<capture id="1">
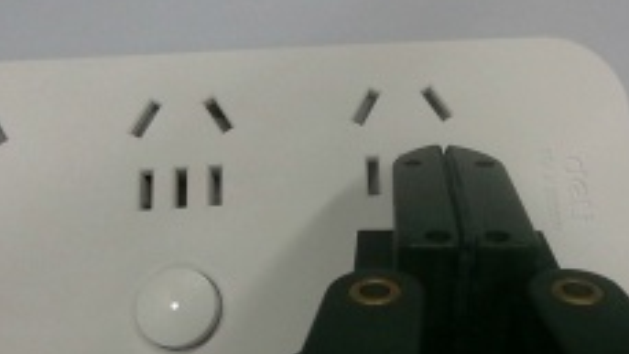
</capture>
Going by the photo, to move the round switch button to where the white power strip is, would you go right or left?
left
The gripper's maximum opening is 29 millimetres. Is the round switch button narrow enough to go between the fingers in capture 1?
yes
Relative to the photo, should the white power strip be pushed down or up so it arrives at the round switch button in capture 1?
down
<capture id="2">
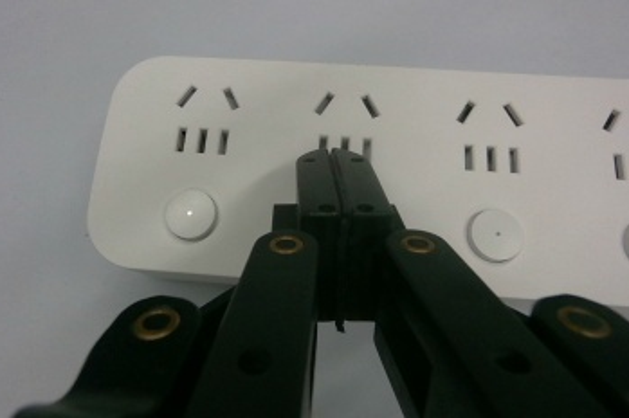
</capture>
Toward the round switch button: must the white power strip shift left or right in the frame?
left
